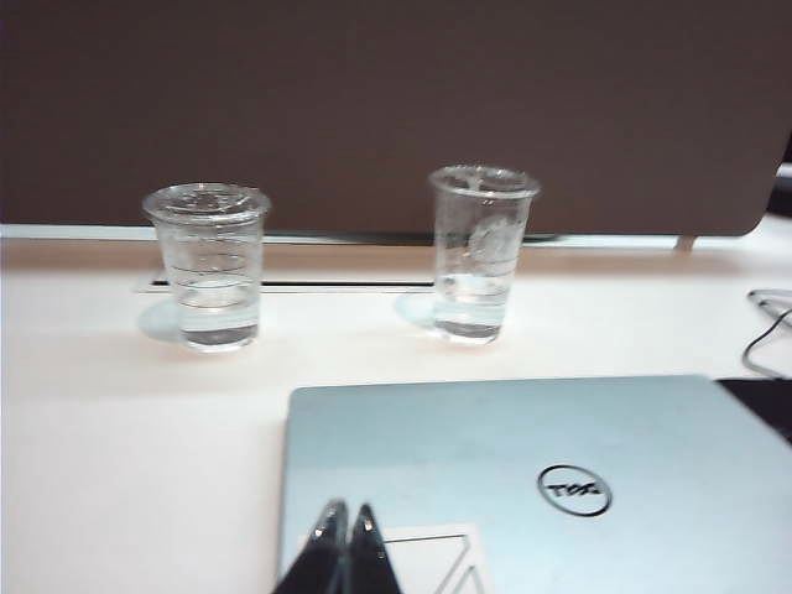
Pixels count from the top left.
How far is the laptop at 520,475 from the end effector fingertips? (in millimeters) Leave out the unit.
256

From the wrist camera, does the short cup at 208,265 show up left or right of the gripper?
left

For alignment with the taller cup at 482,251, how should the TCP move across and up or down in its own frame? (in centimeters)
right 6.9, down 11.5

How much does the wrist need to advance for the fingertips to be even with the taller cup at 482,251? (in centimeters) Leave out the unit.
36.7

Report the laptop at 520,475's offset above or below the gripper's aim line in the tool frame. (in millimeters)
down 172

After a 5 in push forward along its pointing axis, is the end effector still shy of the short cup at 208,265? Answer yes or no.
Yes.

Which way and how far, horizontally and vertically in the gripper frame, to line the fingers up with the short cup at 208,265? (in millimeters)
left 148, down 111

